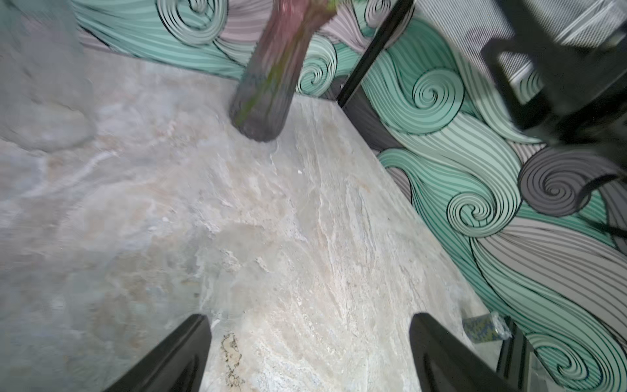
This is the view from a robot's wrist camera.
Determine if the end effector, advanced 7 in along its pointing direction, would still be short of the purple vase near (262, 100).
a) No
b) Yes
b
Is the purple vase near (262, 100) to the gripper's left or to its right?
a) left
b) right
a
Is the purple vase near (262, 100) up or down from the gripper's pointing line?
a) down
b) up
b
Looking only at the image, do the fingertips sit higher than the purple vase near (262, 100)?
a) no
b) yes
a
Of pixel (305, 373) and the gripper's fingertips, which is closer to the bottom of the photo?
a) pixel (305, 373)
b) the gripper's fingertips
a
